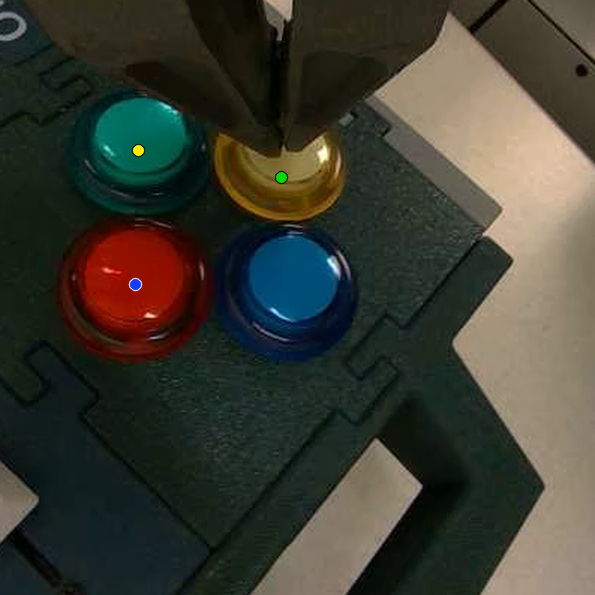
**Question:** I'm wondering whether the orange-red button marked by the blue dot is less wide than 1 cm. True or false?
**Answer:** false

